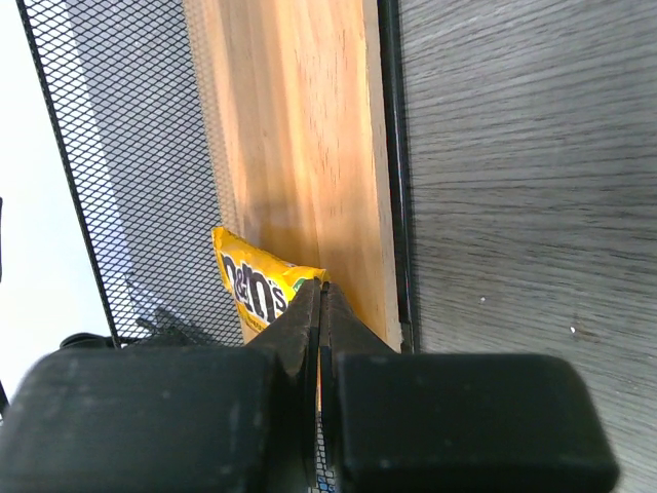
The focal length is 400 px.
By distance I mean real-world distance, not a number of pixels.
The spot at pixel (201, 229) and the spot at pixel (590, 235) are 30 cm apart.
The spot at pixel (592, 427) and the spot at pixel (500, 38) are 12 cm apart.
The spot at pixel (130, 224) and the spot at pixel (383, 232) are 53 cm apart.
